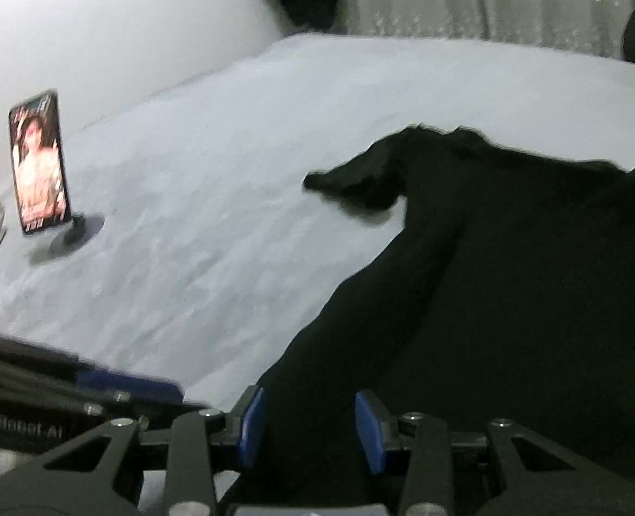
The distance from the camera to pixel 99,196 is 509 mm.
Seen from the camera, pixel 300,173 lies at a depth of 431 mm.
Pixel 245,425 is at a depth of 92 mm.
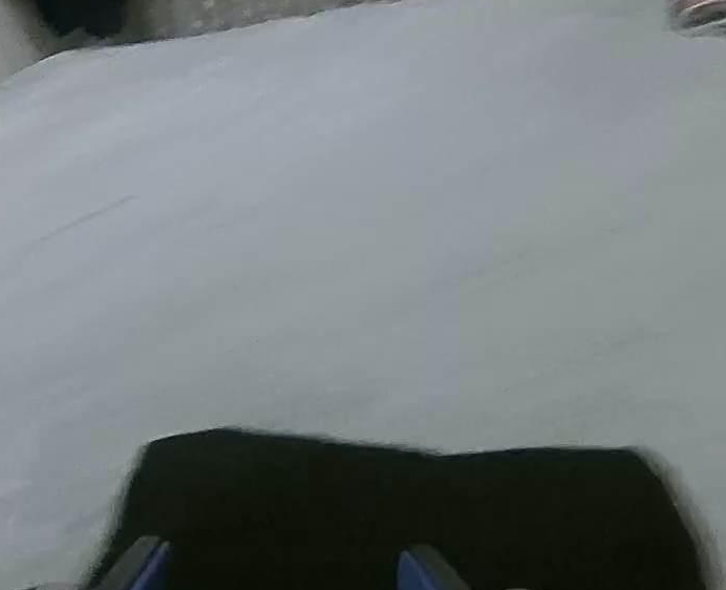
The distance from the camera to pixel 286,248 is 448 mm.
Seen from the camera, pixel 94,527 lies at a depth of 258 mm.
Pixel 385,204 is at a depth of 479 mm.
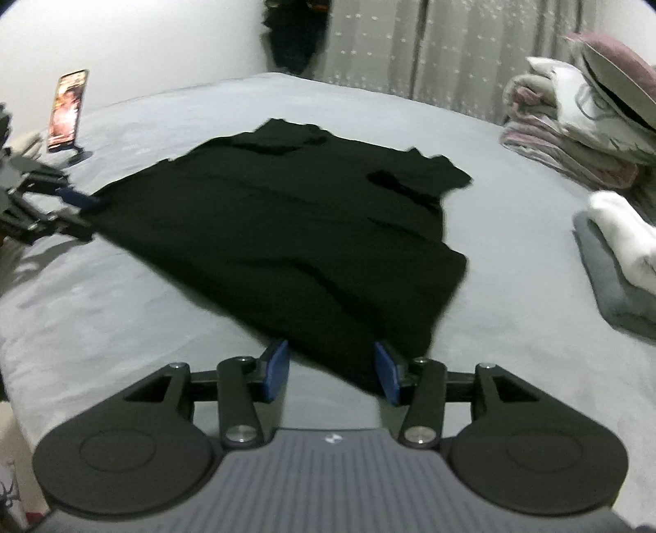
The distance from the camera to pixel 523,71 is 1518 mm.
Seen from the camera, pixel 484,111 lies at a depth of 1849 mm.
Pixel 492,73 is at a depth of 1657 mm.
